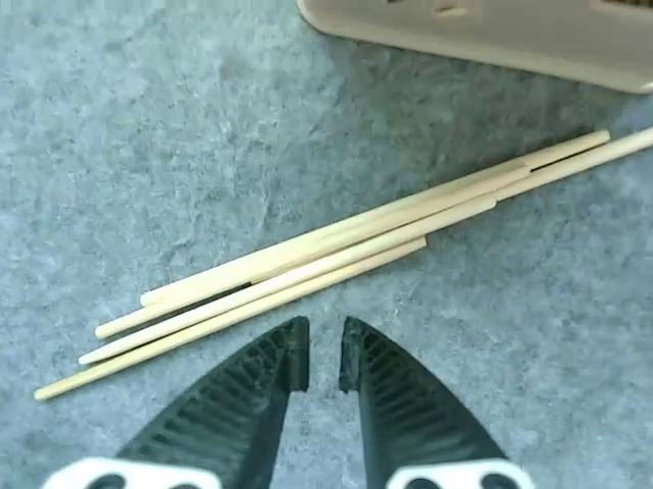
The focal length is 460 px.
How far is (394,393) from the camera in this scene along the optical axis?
9.7cm

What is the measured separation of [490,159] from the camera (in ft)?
0.565

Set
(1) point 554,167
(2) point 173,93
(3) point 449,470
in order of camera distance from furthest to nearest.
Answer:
(2) point 173,93 → (1) point 554,167 → (3) point 449,470

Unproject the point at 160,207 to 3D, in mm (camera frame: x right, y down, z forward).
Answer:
(-77, -16, 199)

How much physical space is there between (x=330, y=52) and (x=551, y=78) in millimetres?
82

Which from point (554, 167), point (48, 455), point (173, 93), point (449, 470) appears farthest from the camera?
point (48, 455)

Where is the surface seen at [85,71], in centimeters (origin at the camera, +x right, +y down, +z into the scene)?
(-11.0, -7.5, 20.0)

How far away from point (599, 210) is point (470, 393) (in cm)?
8.4

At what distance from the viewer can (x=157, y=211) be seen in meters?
0.200

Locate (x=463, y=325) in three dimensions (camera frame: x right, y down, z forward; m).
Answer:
(0.049, 0.032, 0.180)

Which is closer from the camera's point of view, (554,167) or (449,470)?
(449,470)

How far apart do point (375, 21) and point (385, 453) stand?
0.143 metres

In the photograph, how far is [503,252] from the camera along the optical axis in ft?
0.571

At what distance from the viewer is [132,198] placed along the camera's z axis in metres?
0.201

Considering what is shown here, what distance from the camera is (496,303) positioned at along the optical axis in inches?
6.94

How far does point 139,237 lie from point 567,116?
179 mm

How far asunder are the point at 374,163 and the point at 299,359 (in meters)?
0.093

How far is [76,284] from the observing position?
0.692ft

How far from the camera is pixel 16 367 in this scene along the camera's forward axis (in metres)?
0.221

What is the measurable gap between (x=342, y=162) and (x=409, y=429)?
0.118m

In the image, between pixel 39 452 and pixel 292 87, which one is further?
pixel 39 452

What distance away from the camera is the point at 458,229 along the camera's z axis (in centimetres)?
17.6

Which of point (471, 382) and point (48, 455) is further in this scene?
point (48, 455)
